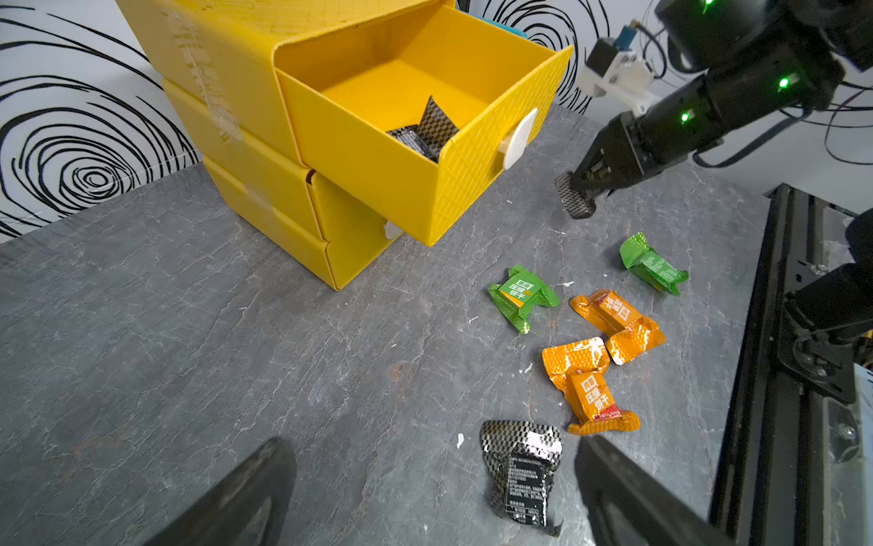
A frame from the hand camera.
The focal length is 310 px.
> The yellow drawer at <271, 177>, relative to the gripper: left side or right side?
left
> How far to the side of the end effector does the green packet at <641, 258> lie?
right by 26.9cm
> Relative to the gripper, how far over to the left or right is the black checkered foil packet at <523, 448>?
right by 7.7cm
